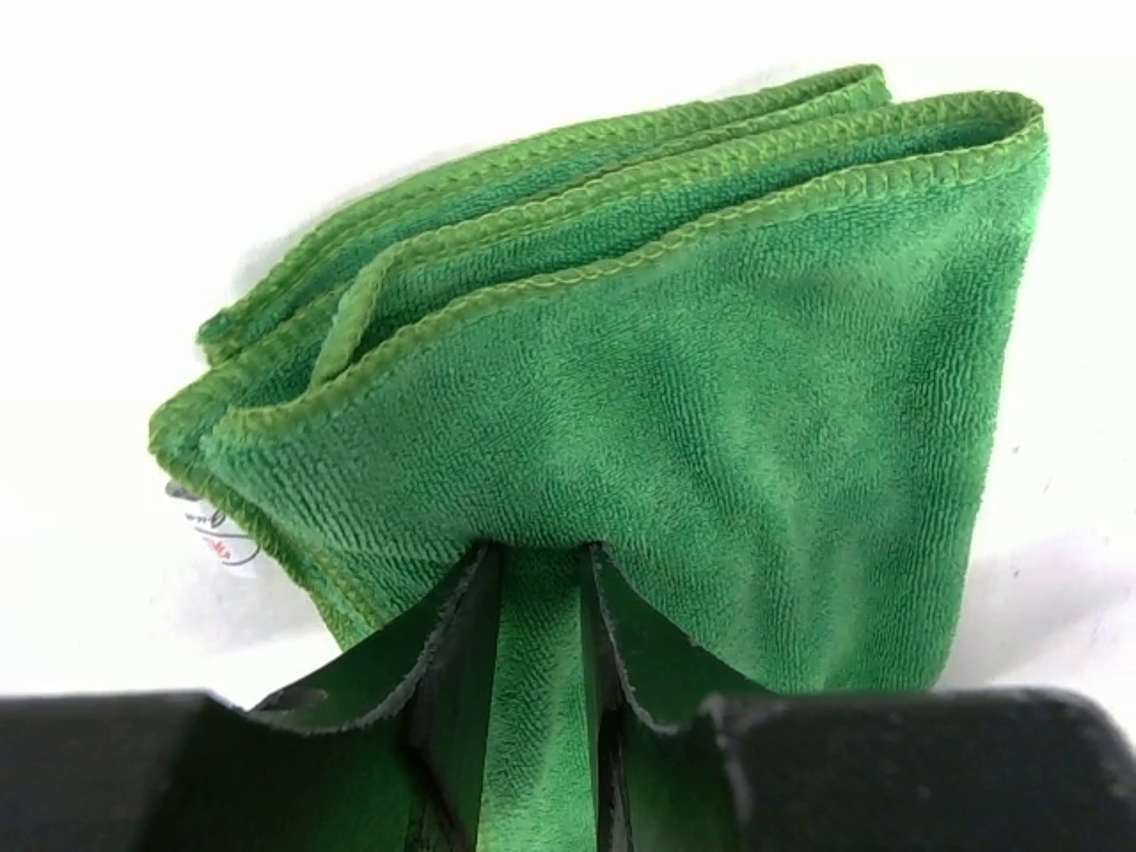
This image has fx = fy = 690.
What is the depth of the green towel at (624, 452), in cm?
14.2
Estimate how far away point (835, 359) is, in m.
0.148
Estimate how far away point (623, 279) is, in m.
0.123
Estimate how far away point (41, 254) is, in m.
0.109
